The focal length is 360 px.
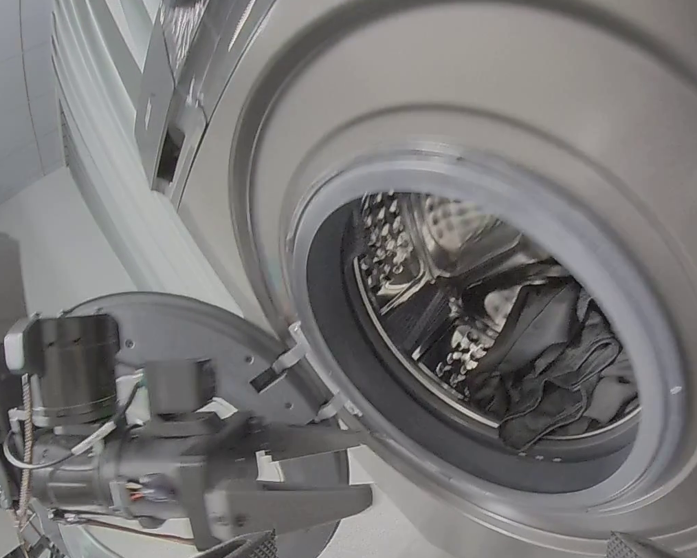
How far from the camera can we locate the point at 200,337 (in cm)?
37.1

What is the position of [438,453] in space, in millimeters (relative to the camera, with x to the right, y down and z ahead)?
(92, 187, 346)

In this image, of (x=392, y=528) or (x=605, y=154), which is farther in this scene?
(x=392, y=528)

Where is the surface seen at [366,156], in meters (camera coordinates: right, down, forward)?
(0.008, -0.066, 0.195)

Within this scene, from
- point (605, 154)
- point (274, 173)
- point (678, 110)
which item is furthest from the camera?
point (274, 173)

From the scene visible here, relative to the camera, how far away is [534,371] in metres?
0.346

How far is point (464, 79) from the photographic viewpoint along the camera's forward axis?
0.447 feet

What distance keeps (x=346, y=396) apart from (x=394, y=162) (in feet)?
0.961

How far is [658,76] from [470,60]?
70mm

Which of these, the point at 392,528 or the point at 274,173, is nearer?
the point at 274,173

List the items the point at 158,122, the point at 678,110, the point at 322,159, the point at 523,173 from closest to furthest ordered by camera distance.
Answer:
the point at 678,110 → the point at 523,173 → the point at 322,159 → the point at 158,122

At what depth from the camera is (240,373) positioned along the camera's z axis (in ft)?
1.239

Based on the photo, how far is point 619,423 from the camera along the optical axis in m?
0.229

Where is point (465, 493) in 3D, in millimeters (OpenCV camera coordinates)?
(129, 248, 350)

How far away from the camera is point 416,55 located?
0.474 ft

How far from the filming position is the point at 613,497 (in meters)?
0.176

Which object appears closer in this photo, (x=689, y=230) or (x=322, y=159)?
(x=689, y=230)

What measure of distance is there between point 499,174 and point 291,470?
0.388 m

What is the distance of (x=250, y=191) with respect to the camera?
30.1cm

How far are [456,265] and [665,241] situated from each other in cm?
47.6

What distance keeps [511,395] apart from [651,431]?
24.1 cm

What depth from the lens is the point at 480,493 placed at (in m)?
0.326

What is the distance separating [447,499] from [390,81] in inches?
16.69
